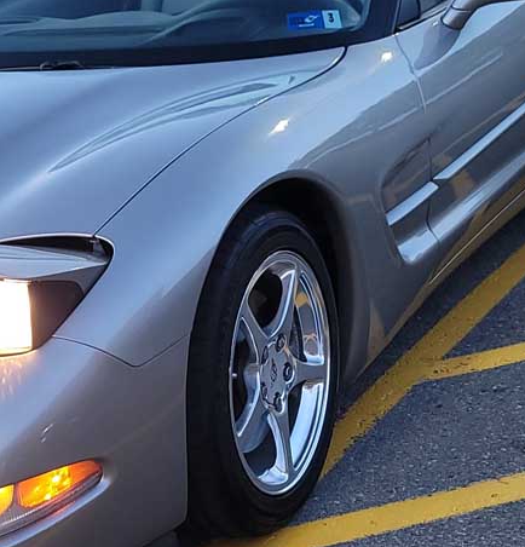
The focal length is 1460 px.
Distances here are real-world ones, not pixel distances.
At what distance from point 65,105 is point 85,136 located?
0.68 ft

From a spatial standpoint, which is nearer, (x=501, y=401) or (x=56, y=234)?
(x=56, y=234)

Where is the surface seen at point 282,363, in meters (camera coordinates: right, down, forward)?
(0.04, 0.20, 3.25)

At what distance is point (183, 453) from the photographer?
285 centimetres

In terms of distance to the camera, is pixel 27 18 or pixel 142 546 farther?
pixel 27 18

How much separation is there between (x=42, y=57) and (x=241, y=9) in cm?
53

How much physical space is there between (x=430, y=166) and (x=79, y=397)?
1.51 m

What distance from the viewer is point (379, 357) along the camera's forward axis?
166 inches

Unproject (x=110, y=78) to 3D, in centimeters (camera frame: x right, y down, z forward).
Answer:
(-37, -47, 353)

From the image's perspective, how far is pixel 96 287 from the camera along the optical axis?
2.69 meters

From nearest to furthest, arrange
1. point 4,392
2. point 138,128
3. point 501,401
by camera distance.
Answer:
1. point 4,392
2. point 138,128
3. point 501,401

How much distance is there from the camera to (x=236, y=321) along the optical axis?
2.97m

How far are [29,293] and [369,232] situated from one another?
110 cm

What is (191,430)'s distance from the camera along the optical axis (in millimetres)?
2878

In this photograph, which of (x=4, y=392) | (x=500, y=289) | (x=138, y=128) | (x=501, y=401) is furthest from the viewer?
(x=500, y=289)

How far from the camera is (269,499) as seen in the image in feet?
10.3

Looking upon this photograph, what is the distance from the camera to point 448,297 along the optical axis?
15.3ft

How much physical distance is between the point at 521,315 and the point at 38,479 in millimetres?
2226

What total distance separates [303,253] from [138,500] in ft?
2.47

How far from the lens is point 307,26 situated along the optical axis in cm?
375

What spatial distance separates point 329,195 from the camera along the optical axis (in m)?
3.32

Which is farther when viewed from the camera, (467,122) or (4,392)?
(467,122)

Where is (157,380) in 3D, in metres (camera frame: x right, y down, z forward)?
(-0.20, 0.20, 2.74)
